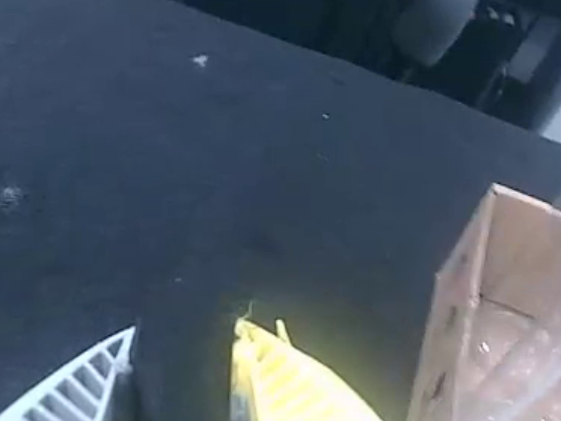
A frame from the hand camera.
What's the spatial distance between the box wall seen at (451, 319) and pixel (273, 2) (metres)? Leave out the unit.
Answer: 0.474
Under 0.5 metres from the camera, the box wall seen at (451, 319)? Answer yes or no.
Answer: Yes.
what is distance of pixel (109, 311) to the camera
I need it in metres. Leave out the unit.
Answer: 0.233
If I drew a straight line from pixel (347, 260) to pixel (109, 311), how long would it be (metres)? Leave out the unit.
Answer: 0.106
